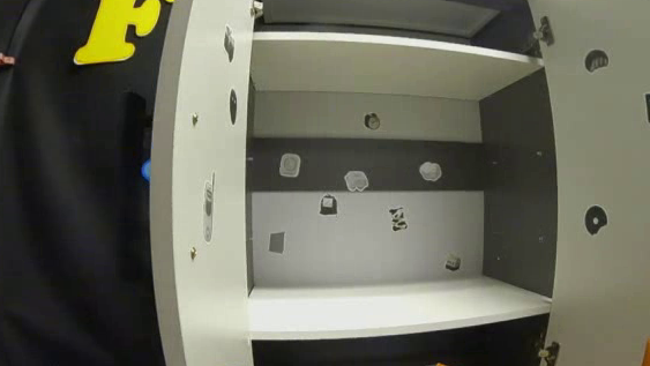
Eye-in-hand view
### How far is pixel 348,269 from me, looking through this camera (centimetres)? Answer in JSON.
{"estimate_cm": 71.7}

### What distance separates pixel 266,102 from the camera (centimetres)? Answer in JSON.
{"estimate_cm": 73.3}

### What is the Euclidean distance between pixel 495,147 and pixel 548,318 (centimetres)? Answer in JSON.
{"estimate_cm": 39.5}

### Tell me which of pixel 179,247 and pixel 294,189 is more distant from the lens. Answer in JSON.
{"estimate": "pixel 294,189"}

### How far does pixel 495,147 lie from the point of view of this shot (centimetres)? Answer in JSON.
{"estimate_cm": 69.1}

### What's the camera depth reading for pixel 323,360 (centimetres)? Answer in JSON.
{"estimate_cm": 66.4}

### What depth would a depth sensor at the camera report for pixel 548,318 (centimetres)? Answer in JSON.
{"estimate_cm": 46.1}

